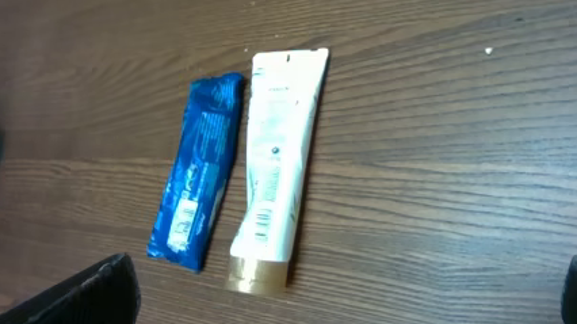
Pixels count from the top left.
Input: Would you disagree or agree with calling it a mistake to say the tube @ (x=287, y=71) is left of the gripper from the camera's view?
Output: disagree
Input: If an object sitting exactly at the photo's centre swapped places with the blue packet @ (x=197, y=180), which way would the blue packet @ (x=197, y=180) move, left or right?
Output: right
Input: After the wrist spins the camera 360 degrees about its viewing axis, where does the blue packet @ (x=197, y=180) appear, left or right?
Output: left
